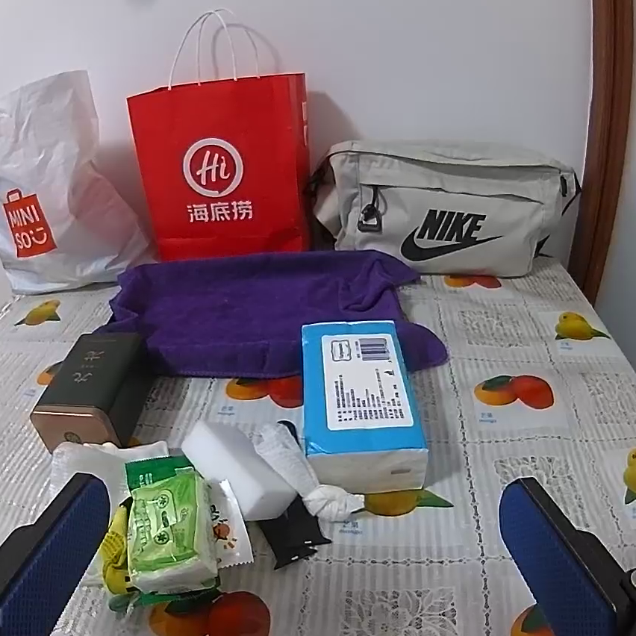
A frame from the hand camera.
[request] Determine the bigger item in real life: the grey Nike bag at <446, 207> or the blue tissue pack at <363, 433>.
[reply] grey Nike bag
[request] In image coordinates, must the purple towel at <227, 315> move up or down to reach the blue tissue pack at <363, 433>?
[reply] down
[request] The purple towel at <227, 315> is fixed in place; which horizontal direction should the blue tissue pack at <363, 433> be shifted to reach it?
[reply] left
